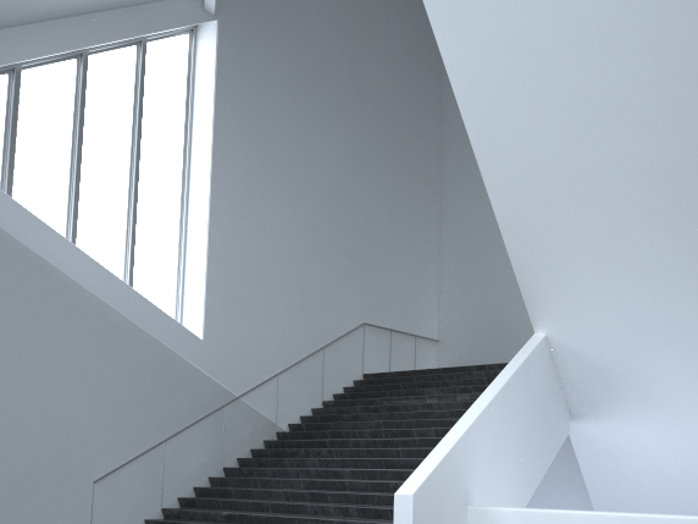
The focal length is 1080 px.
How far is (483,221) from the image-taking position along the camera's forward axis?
25.7 m

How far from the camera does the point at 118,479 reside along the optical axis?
56.2 ft

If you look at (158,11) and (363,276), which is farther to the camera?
(363,276)

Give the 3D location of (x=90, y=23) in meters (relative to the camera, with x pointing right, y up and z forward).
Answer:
(-4.01, 3.71, 17.51)

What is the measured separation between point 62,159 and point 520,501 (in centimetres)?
890

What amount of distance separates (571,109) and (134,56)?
9055 mm

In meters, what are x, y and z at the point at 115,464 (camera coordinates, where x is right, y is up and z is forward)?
(-3.63, -3.17, 17.10)

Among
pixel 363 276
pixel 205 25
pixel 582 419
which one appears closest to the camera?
pixel 582 419

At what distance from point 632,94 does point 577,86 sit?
745 mm

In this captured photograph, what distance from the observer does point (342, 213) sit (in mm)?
23118

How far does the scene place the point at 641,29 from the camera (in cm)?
1126

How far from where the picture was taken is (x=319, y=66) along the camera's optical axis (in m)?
22.8

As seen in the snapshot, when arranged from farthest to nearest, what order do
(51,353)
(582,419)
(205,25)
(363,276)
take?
(363,276)
(205,25)
(582,419)
(51,353)

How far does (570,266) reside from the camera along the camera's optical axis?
1526cm

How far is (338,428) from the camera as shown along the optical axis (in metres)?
19.8

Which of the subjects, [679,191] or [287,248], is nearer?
[679,191]

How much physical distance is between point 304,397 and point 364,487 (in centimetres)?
571

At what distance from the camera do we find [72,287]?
1671cm

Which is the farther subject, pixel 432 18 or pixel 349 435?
pixel 349 435

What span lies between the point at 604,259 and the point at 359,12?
11674 mm

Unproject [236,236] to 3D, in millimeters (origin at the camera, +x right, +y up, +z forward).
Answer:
(-2051, 461, 20078)

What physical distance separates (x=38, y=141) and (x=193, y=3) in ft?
13.7

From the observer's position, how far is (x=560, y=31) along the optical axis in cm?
1208
